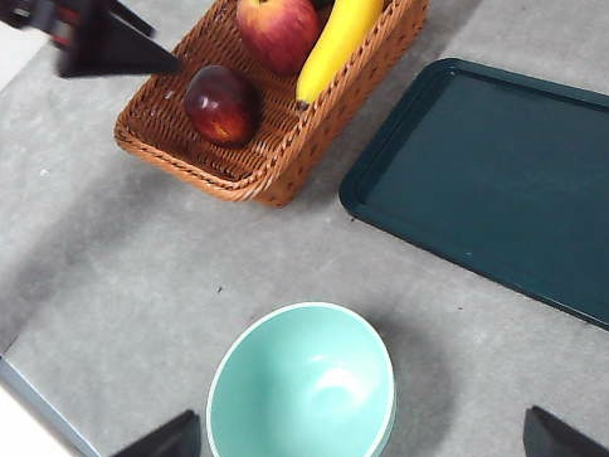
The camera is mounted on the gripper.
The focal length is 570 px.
Could you estimate how far the teal bowl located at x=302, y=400 is from the camera? Answer in a sentence.
The distance from the camera to the teal bowl is 15.2 inches.
how far the dark flat tray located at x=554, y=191 from gripper fingers
Answer in a sentence.
From the fingertips, the distance to the dark flat tray comes to 12.6 inches.
What is the forward (approach-axis) distance from the jaw tips to the plum? Answer in a sentence.
The remaining forward travel before the fingers are even with the plum is 15.7 inches.
what in-plane offset gets the end effector aligned with the plum in the wrist cam view
Answer in a sentence.
Depth aside, aligning with the plum needs a move of 4.7 inches to the left and 1.8 inches up.
How far do I need to slide sideways to line up with the teal bowl? Answer in a sentence.
In the left-right direction, the teal bowl is displaced from the claw by 1.6 inches to the left.
